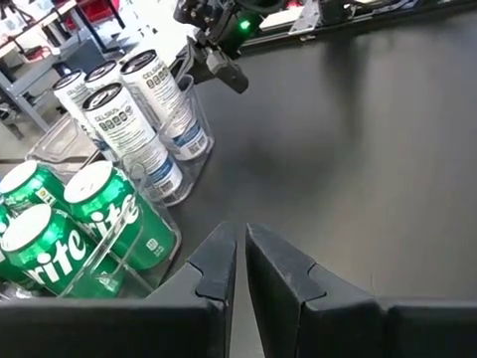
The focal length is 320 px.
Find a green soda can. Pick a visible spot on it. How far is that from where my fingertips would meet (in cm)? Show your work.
Where the fingertips would meet: pixel (239, 238), depth: about 11.0 cm
Green soda can: pixel (49, 247), depth: about 30.0 cm
Forward = object depth - fingertip depth = 30.0 - 11.0 = 19.0 cm
Right of the fingertips: about -16.1 cm
Down from the fingertips: about 4.2 cm
Distance = sqrt(forward^2 + right^2 + down^2) = sqrt(19.0^2 + (-16.1)^2 + 4.2^2) = 25.3 cm
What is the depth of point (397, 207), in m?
0.310
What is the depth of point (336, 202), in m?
0.342
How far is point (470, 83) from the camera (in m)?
0.384
